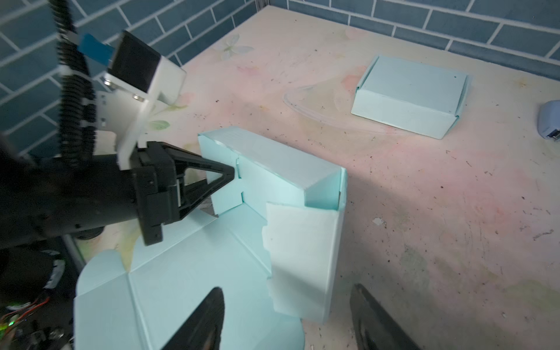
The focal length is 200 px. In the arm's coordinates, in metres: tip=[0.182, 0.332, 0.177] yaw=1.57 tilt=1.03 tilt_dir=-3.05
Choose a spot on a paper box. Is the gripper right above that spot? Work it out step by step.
Paper box: pixel (253, 261)
Where the gripper would land: (294, 301)
Offset right in the image ≈ -0.043 m
Offset up in the image ≈ 0.034 m
Image right, in the arm's axes = (cos(yaw), sin(yaw)) = (cos(1.57), sin(1.57)) = (0.001, 1.000)
Image up, in the arm's axes = (-sin(yaw), cos(yaw)) = (-1.000, 0.001)
Move = offset right × image right + offset up × image up = -0.043 × (0.001, 1.000) + 0.034 × (-1.000, 0.001) = (-0.034, -0.043) m
Goal = tip + move = (0.182, 0.332) + (-0.034, -0.043) = (0.148, 0.289) m
Distance to move = √((-0.034)² + (-0.043)²) = 0.055 m
Lined up (within 0.02 m)? 0.055 ≥ 0.02, so no
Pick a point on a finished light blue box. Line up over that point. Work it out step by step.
Finished light blue box: pixel (411, 96)
Where the gripper would land: (294, 301)
Offset right in the image ≈ 0.189 m
Offset up in the image ≈ 0.265 m
Image right, in the arm's axes = (cos(yaw), sin(yaw)) = (cos(1.57), sin(1.57)) = (0.001, 1.000)
Image up, in the arm's axes = (-sin(yaw), cos(yaw)) = (-1.000, 0.001)
Move = offset right × image right + offset up × image up = 0.189 × (0.001, 1.000) + 0.265 × (-1.000, 0.001) = (-0.265, 0.189) m
Goal = tip + move = (0.182, 0.332) + (-0.265, 0.189) = (-0.083, 0.521) m
Distance to move = √((-0.265)² + 0.189²) = 0.325 m
Lined up already (within 0.02 m)? 0.325 ≥ 0.02, so no
